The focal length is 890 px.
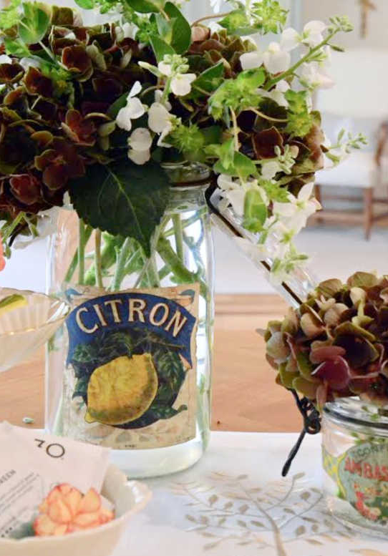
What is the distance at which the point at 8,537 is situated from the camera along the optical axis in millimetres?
580

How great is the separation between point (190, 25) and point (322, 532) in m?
0.45

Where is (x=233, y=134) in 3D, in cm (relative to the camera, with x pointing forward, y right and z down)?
(72, 3, -12)

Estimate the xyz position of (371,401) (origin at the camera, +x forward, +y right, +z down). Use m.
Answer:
(0.71, 0.14, 0.10)

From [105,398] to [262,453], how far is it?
19cm

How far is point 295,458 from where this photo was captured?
90 cm

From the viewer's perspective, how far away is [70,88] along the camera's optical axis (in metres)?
0.76

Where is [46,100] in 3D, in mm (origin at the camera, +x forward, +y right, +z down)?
(754, -126, -152)

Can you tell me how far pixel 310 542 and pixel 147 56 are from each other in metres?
0.43

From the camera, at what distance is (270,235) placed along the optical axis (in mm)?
761

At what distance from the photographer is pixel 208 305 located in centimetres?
87

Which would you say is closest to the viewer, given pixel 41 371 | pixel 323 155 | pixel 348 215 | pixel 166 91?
pixel 166 91

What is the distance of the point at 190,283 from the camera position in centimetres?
83

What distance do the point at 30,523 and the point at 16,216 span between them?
12.6 inches

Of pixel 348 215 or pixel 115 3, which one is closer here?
pixel 115 3

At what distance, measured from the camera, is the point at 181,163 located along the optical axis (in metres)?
0.79

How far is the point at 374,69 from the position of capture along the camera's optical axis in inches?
238

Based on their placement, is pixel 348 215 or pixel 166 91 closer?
pixel 166 91

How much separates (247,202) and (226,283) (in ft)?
11.7

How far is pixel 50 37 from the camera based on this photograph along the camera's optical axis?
760 mm

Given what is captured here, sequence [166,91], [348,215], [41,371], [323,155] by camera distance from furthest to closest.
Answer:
[348,215] > [41,371] > [323,155] > [166,91]

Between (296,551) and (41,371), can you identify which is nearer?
(296,551)

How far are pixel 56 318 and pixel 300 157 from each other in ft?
0.89
